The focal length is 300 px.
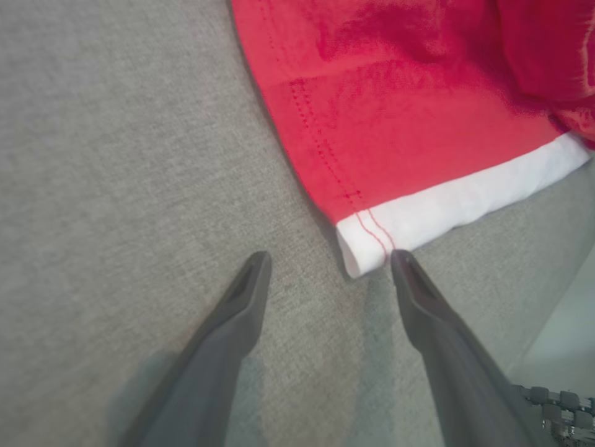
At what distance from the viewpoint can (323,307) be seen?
10.4cm

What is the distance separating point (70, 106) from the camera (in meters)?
0.10

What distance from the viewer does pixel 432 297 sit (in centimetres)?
7.9

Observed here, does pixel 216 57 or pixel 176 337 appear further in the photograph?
pixel 216 57

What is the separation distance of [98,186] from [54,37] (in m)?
0.05

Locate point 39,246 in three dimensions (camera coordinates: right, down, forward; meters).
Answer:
(-0.064, 0.006, 0.082)

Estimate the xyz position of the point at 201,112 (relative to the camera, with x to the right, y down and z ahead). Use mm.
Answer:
(-32, -37, 109)

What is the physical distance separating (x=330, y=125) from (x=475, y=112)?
0.09m

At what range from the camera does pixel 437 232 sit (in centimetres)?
12.4

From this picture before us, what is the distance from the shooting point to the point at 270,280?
9.9 cm

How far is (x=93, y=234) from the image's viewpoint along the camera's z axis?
3.41 inches

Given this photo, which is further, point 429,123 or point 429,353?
point 429,123

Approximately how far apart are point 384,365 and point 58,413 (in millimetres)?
95

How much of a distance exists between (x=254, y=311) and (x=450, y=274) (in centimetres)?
9.6

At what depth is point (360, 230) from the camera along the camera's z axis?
0.11 m

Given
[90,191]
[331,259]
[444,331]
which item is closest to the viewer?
[444,331]

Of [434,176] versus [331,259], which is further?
[434,176]

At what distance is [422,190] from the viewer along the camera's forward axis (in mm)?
126

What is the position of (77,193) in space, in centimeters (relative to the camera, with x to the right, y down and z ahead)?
(-5.9, -0.8, 8.8)

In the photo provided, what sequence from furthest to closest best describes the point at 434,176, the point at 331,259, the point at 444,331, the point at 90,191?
the point at 434,176 > the point at 331,259 > the point at 90,191 > the point at 444,331

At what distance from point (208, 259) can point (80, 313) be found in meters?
0.03

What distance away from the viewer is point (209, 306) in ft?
0.30

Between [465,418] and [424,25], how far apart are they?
0.508 feet
